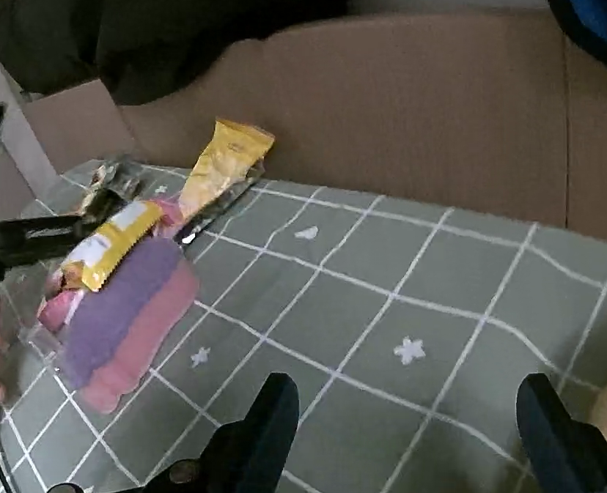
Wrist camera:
Q: What's nearer the camera in this picture, the spot at pixel x=218, y=234 or the spot at pixel x=478, y=113?
A: The spot at pixel x=478, y=113 is closest.
Q: Any idea how far the spot at pixel x=548, y=154 is from the spot at pixel x=478, y=113, in centimeters?
A: They're about 3.9 centimeters apart.
Q: Identify the one closer to the camera: the spot at pixel x=328, y=303 or the spot at pixel x=548, y=154.
A: the spot at pixel x=548, y=154
Q: depth from camera for the spot at pixel x=539, y=157
Measure in centimeters.
A: That's 18.8 centimeters.
Q: Estimate the true distance between the spot at pixel x=328, y=303 and the spot at pixel x=218, y=234. Measure in centimeters.
A: Straight line: 11.6 centimeters.
Q: How do the spot at pixel x=129, y=209 and the spot at pixel x=499, y=308 compare, which is closer to the camera?
A: The nearer one is the spot at pixel x=499, y=308.
Q: distance from the spot at pixel x=539, y=157 to the spot at pixel x=129, y=209, in centimeters?
A: It's about 24.1 centimeters.
